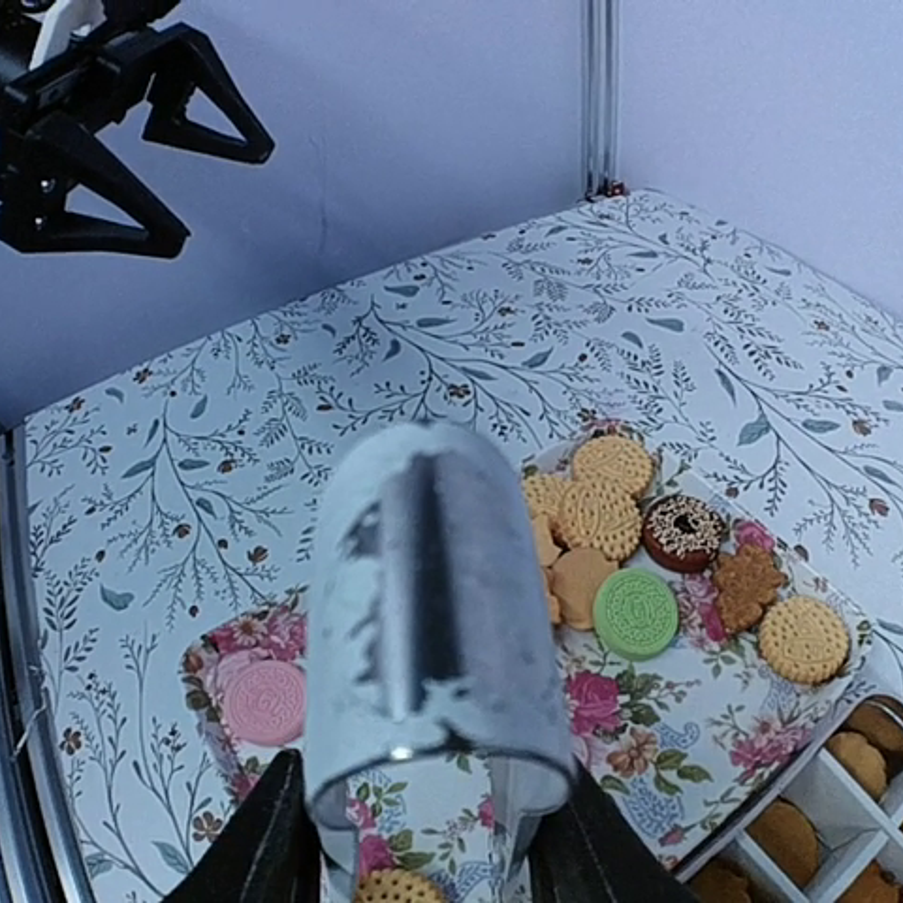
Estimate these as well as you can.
How far does the floral tray at (681, 732) sit to either side of the jaws? Measure in centimeters.
Answer: 11.9 right
Give me the side offset to the round golden cookie at (802, 631), measured from the fingertips. Measure in centimeters.
Answer: 18.8 right
How much approach distance remains between the fingertips and the round golden cookie at (802, 631)? Measure in centimeters.
Answer: 13.8
How far ahead of your fingertips is the floral tray at (681, 732), counting only the way the gripper faces? Measure in centimeters.
Answer: 11.0
